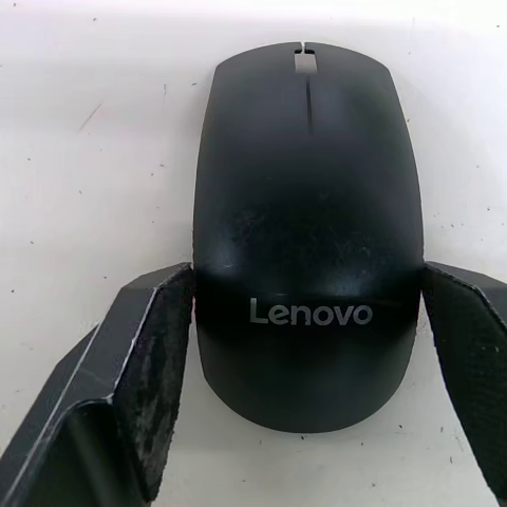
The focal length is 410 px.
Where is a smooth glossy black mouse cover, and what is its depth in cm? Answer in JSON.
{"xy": [310, 237], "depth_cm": 9.1}
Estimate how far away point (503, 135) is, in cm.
13.4
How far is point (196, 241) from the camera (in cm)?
10.1
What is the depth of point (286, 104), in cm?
10.9
